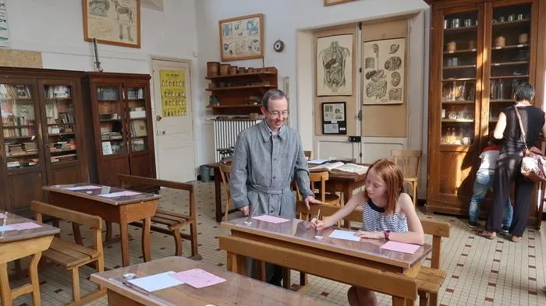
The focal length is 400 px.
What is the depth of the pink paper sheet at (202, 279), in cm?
160.6
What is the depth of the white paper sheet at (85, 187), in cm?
367.4
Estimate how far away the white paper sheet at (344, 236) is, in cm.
197.7
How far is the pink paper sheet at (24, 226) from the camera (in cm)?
253.7
